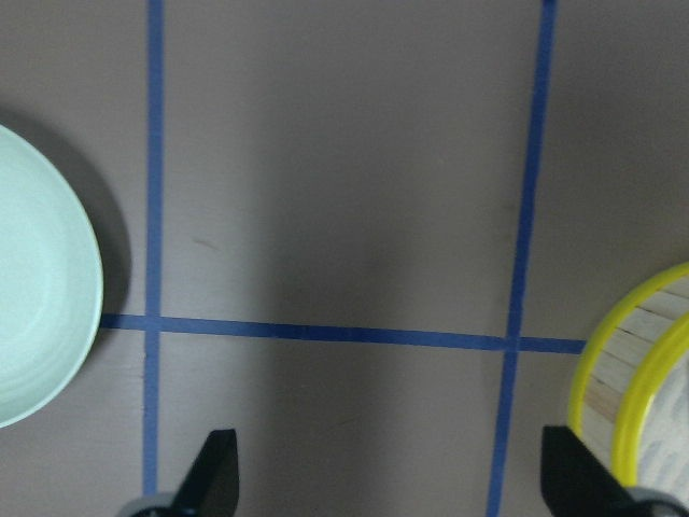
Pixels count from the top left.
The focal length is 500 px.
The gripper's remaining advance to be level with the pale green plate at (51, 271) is 16.2cm.
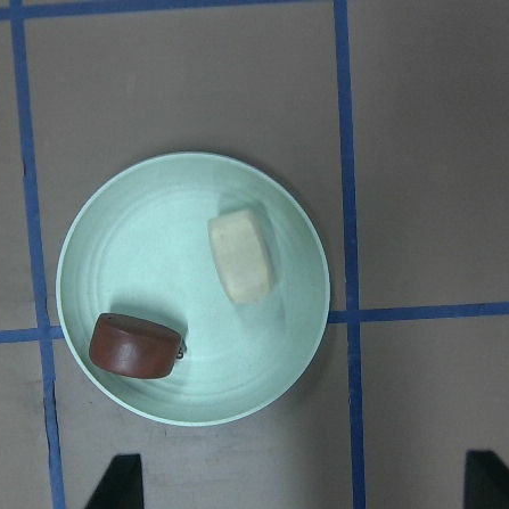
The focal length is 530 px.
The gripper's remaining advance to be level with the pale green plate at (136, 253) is 25.1cm.
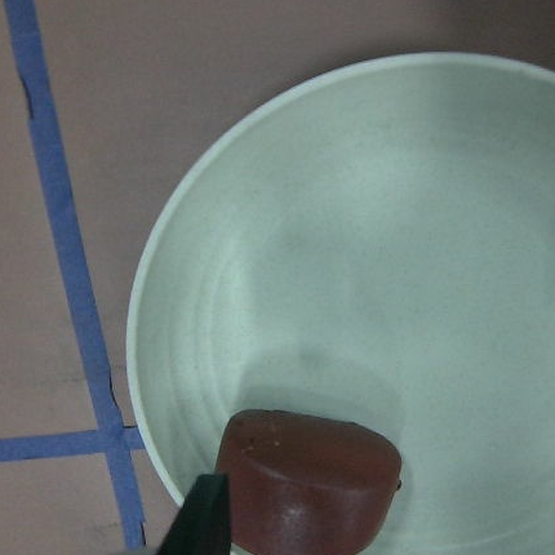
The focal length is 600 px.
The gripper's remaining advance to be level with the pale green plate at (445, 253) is 5.4cm.
